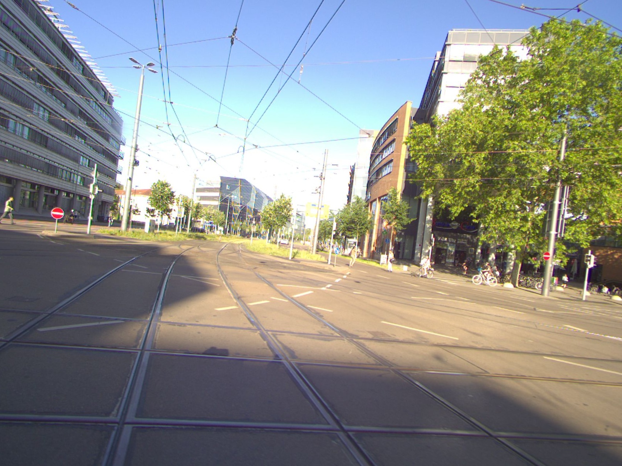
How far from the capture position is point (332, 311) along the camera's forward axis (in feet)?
27.3

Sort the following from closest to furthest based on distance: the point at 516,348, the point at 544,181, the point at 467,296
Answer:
1. the point at 516,348
2. the point at 467,296
3. the point at 544,181

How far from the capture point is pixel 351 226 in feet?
171

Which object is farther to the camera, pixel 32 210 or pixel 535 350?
pixel 32 210

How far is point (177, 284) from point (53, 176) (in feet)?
182

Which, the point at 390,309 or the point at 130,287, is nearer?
the point at 130,287

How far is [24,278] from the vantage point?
289 inches

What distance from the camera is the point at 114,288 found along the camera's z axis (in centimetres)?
756

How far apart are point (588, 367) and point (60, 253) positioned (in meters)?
14.4

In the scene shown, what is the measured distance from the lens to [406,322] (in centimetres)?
830

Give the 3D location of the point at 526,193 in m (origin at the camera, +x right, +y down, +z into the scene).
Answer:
(16.55, -2.92, 30.58)

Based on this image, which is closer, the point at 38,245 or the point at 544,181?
the point at 38,245

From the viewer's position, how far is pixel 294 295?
10.1 metres

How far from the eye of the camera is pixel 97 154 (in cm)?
6987

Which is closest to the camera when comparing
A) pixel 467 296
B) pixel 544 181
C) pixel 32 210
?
pixel 467 296

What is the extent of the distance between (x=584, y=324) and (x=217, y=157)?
59.6 feet

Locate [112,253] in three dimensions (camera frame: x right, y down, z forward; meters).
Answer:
(-7.84, 0.79, 14.74)

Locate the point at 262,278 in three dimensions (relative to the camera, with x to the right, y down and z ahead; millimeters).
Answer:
(-1694, 1527, 13148)

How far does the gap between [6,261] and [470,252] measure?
184 feet

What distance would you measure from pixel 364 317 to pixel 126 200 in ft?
97.1

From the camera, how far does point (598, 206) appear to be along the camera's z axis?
112 feet

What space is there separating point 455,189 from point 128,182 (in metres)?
28.3

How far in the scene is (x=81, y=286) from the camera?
7345 millimetres
